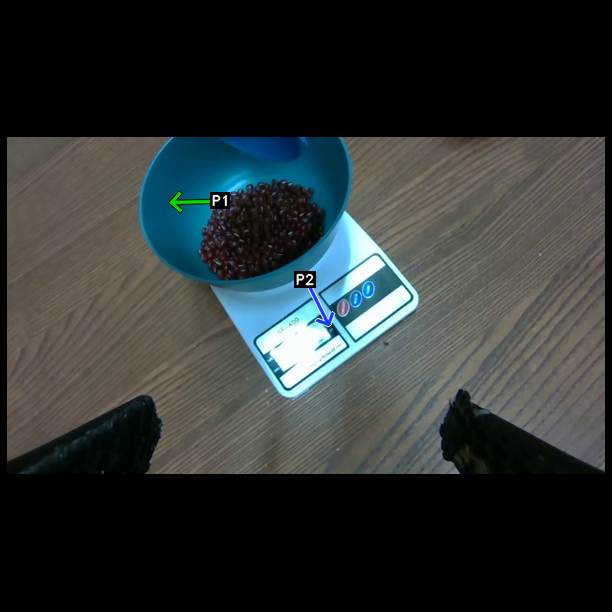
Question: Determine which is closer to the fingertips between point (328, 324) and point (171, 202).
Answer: point (328, 324)

